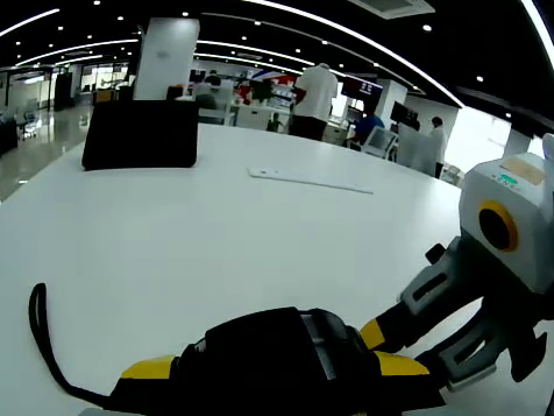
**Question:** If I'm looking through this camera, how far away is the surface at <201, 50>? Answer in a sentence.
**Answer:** The surface at <201, 50> has a depth from the camera of 5.52 metres.

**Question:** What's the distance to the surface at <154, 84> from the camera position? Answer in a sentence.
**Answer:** The z-distance from the camera to the surface at <154, 84> is 4.51 metres.

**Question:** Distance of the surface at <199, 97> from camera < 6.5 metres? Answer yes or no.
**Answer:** yes

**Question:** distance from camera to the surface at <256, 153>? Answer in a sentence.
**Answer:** Looking through the camera, the surface at <256, 153> is about 0.64 metres away.

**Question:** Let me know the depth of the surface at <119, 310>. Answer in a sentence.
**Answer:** The z-distance from the camera to the surface at <119, 310> is 0.15 metres.

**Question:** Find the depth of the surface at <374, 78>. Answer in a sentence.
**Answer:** Seen from the camera, the surface at <374, 78> lies at a depth of 6.19 metres.

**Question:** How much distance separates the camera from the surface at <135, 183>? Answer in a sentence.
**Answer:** The image puts the surface at <135, 183> at a depth of 0.35 metres.

